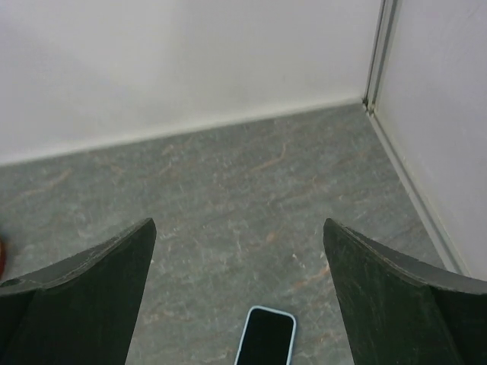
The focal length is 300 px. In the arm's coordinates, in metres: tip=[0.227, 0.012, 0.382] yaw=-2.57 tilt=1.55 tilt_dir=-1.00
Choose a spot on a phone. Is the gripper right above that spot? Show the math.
Phone: pixel (269, 330)
Going straight down, the gripper lands at: (287, 353)
Gap right in the picture ≈ -0.022 m
Gap up in the picture ≈ 0.032 m
Picture right, in the arm's axes = (cos(yaw), sin(yaw)) = (cos(-2.57), sin(-2.57)) = (-0.841, -0.541)
Picture up, in the arm's axes = (-sin(yaw), cos(yaw)) = (0.541, -0.841)
Move = gap right × picture right + gap up × picture up = -0.022 × (-0.841, -0.541) + 0.032 × (0.541, -0.841) = (0.036, -0.015) m
New position = tip + move = (0.227, 0.012) + (0.036, -0.015) = (0.263, -0.003) m
Length of the move = √(0.036² + (-0.015)²) = 0.039 m
Lined up (within 0.02 m)? 0.039 ≥ 0.02, so no
